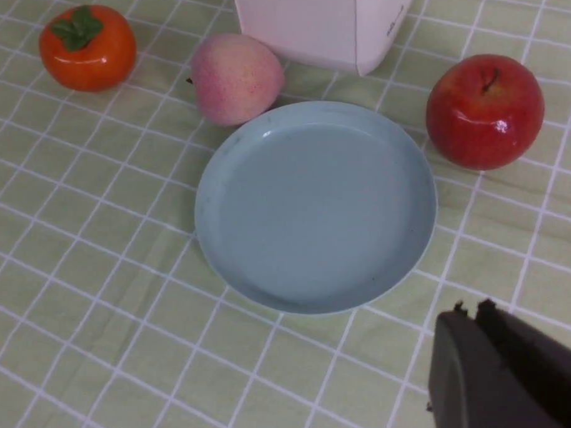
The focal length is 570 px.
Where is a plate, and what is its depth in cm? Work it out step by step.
Position in the image: (316, 213)
Edge pixels: (195, 207), (436, 207)
Span in pixels = 436 - 195 = 241 px
True span ≈ 18.8 cm
Distance from the camera = focal length × true span / span in pixels = 570 × 18.8 / 241 = 44.5 cm
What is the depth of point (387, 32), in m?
0.455
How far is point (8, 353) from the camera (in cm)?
45.5
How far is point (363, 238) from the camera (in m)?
0.434
